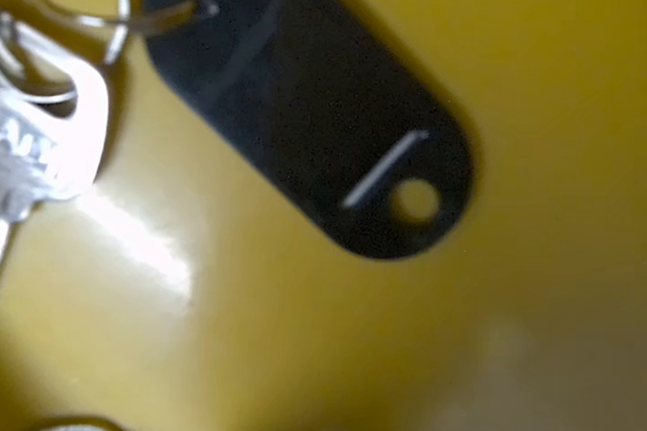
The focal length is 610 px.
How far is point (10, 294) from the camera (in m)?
0.093
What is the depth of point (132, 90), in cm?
8.2
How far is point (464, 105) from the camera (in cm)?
7.9
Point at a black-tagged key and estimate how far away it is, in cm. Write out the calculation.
Position in the image: (274, 65)
Edge pixels: (242, 154), (368, 29)
Size in the image = √((368 − 242)² + (154 − 29)²) = 177 px
Real size ≈ 2.2 cm
Distance from the camera = focal length × real size / size in the image = 610 × 2.2 / 177 = 7.6 cm
